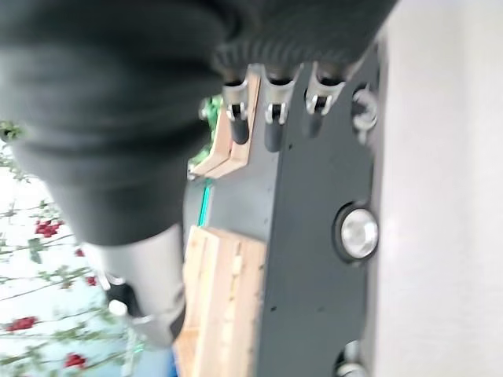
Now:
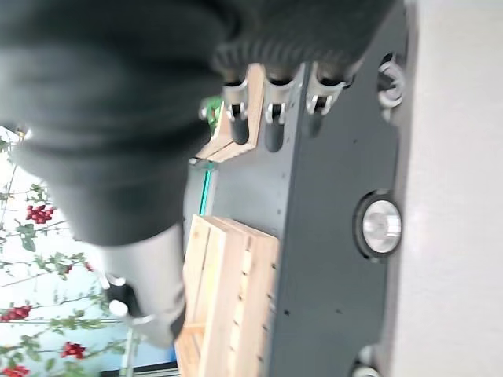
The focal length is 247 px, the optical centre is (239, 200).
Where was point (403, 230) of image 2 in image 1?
[380, 237]
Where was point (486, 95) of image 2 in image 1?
[442, 117]
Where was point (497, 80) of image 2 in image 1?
[452, 104]
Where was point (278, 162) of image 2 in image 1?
[265, 177]
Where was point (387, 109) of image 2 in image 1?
[362, 131]
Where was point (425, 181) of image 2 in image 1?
[396, 192]
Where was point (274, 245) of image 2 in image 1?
[261, 249]
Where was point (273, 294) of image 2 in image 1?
[260, 292]
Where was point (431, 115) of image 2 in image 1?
[399, 135]
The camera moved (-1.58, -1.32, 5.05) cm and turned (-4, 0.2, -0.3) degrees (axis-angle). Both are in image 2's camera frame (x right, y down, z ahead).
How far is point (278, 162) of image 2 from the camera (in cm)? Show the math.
In image 1: (265, 177)
Lens distortion: small
Without the rotation = (265, 177) rotated by (4, -0.2, 0.3) degrees = (265, 160)
Shift in x = 265 - 278 = -13 px
Pixels from centre = 265 - 239 = 26 px
Depth = (focal length * move right - pixels from centre * move ahead) / shift = (247 * (-1.58) - 26 * 5.05) / (-13) = (-390.26 - 131.3) / (-13) = -521.56 / (-13) = 40.1 cm
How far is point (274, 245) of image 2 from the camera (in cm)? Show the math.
In image 1: (261, 249)
Lens distortion: small
Without the rotation = (261, 249) rotated by (4, -0.2, 0.3) degrees = (260, 231)
Shift in x = 260 - 274 = -14 px
Pixels from centre = 260 - 239 = 21 px
Depth = (focal length * move right - pixels from centre * move ahead) / shift = (247 * (-1.58) - 21 * 5.05) / (-14) = (-390.26 - 106.05) / (-14) = -496.31 / (-14) = 35.5 cm
